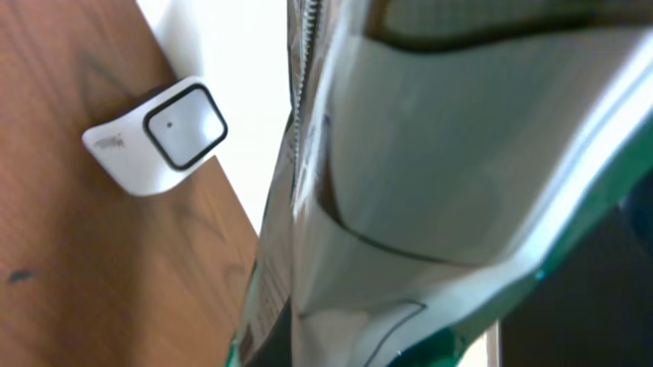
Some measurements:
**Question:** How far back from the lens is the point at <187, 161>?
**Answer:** About 36.8 cm.

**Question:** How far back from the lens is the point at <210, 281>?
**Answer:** About 48.4 cm.

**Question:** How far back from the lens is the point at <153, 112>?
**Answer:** About 33.1 cm.

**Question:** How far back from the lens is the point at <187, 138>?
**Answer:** About 36.4 cm.

